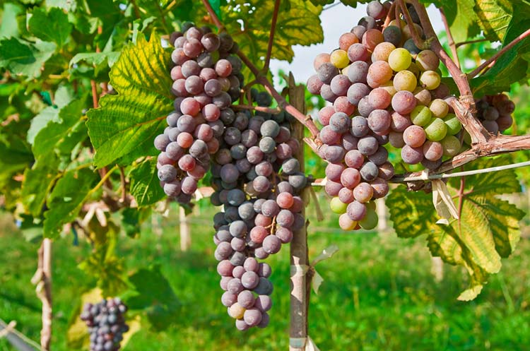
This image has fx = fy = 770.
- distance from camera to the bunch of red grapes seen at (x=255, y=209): 0.602 m
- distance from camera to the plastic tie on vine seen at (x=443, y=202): 0.537 m
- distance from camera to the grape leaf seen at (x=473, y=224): 0.672 m
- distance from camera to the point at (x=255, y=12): 0.688 m
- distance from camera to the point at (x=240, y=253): 0.606 m
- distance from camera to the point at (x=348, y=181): 0.538 m
